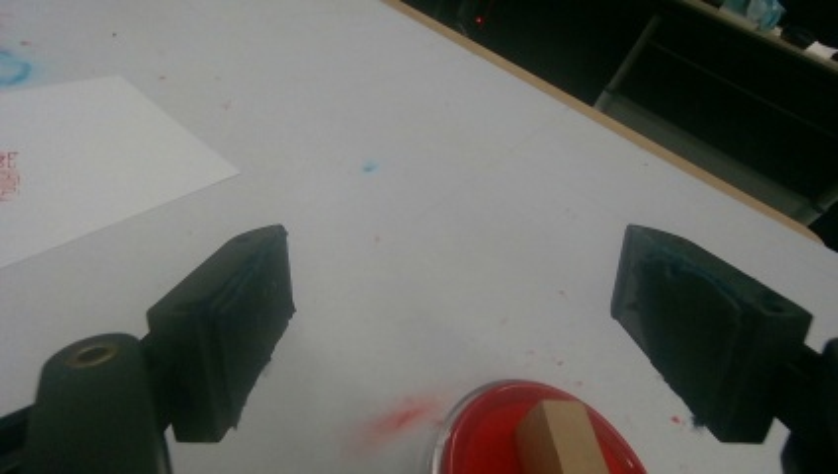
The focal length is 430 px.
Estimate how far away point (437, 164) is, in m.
0.283
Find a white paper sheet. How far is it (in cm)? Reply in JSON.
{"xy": [99, 158], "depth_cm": 19.9}
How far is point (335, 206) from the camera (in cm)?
22.5
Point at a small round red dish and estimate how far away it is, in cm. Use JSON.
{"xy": [475, 449], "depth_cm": 14.0}
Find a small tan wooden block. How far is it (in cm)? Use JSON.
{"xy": [560, 449], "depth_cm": 12.3}
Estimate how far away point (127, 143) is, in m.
0.212
